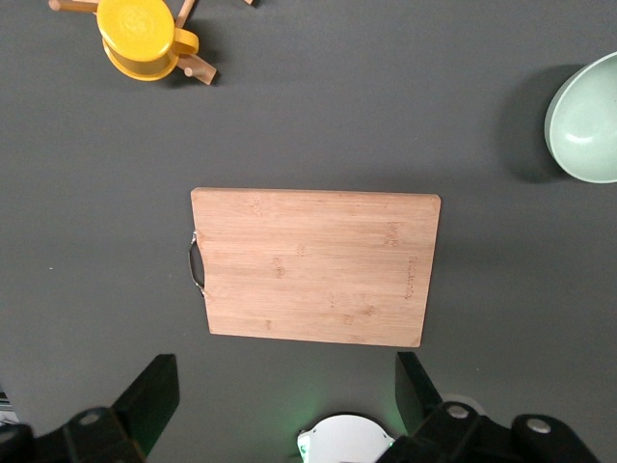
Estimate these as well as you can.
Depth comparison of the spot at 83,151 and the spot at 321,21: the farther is the spot at 83,151.
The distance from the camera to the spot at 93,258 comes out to 57.7 centimeters.
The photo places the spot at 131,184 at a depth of 52.3 centimeters.
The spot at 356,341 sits 57.5 centimeters from the camera.
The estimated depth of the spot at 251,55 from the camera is 44.4 centimeters.
